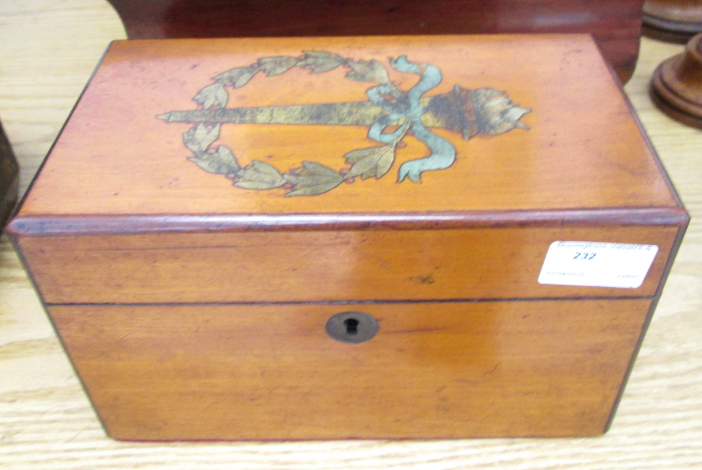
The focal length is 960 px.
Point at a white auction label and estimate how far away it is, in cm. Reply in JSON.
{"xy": [597, 264], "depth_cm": 33.0}
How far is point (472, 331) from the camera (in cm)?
35.4
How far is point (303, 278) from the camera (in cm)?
33.5
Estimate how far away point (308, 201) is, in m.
0.326
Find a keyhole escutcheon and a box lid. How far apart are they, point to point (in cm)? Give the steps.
Keyhole escutcheon: at (351, 327), depth ≈ 35.5 cm
Box lid: at (347, 138), depth ≈ 35.5 cm
Offset across the image ≈ 6.9 cm
Depth offset = 35.5 − 35.5 = 0.0 cm
Straight-line distance = √(offset across the image² + depth offset²) = √(6.9² + 0.0²) = 6.9 cm
